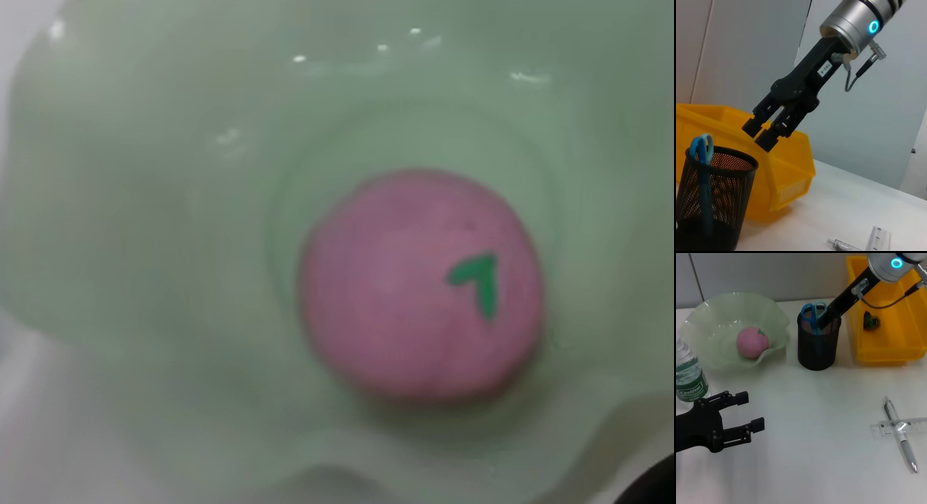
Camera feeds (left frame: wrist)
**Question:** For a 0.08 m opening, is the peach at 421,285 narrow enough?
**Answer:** yes

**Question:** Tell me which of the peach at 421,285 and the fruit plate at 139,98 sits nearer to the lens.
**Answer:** the peach

